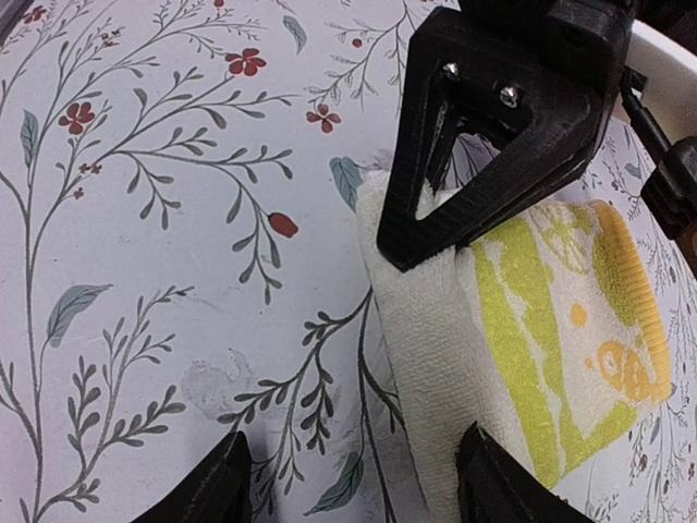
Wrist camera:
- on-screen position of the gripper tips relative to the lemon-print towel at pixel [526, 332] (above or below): below
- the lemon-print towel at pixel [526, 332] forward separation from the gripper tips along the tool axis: 39 mm
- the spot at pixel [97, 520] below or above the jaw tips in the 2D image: below
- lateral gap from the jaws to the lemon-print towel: 64 mm right
